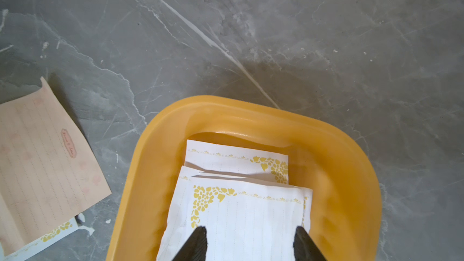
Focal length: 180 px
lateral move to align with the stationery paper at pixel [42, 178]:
Left by 22.7 cm
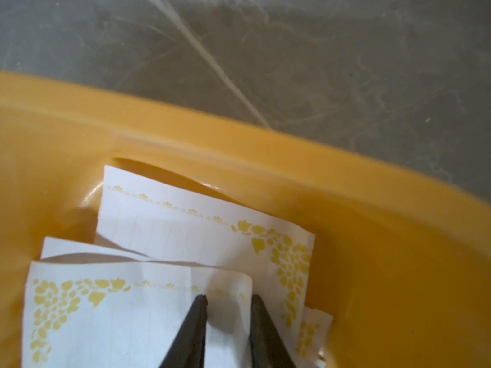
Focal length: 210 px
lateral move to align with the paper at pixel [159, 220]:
Left by 2.8 cm
